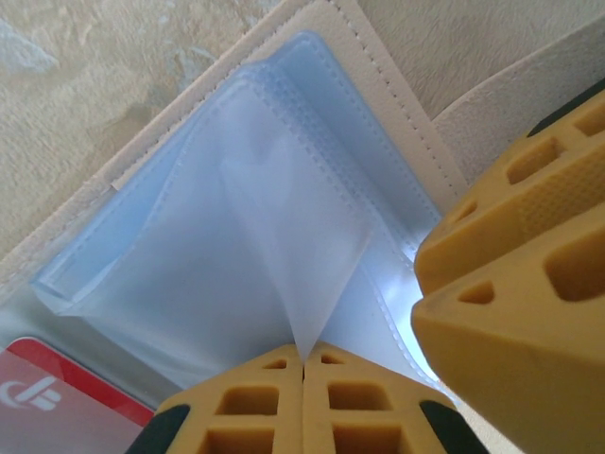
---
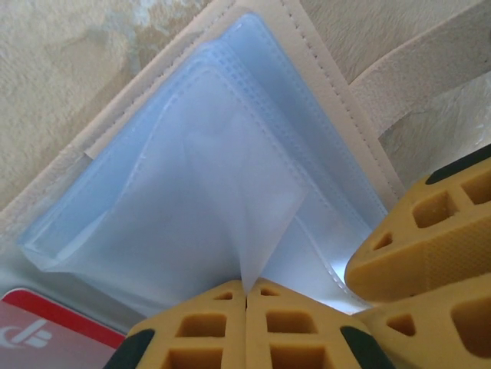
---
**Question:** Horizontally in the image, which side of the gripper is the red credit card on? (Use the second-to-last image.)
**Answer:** left

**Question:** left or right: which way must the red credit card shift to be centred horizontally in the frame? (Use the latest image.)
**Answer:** right

